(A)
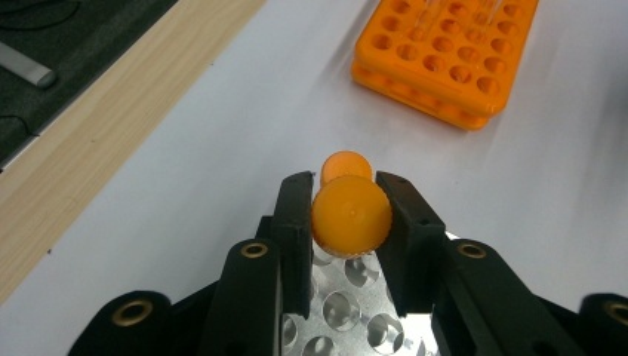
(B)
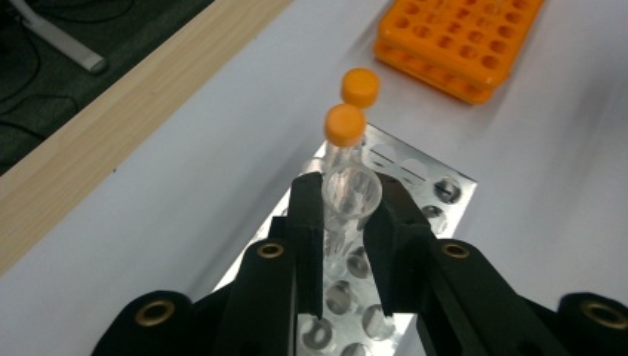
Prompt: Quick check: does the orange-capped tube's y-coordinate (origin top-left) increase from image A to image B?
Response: no

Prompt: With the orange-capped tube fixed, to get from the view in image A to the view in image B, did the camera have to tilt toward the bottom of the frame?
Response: yes

